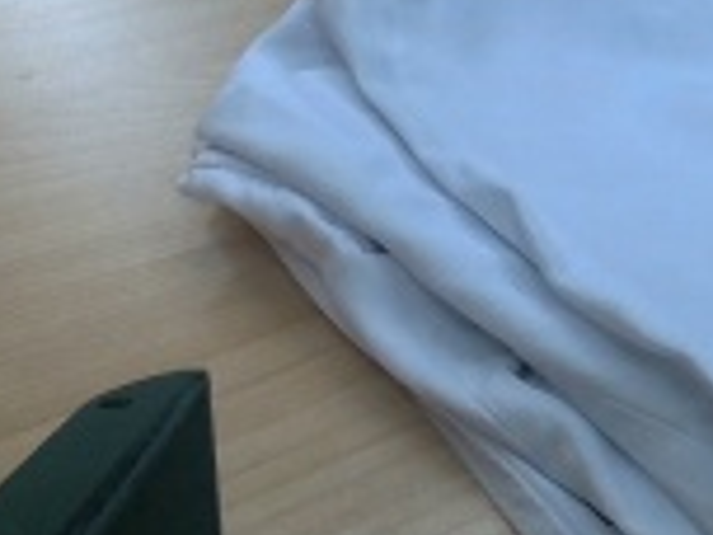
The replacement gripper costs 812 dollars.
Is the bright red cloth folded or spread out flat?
The cloth is folded, but it is a pale bluish white rather than red.
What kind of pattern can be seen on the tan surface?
It has a light wood grain with faint streaks.
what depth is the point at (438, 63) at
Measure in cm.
23.7 centimeters
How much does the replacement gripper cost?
The replacement gripper costs 812 dollars.
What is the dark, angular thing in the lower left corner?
Probably a gripper finger
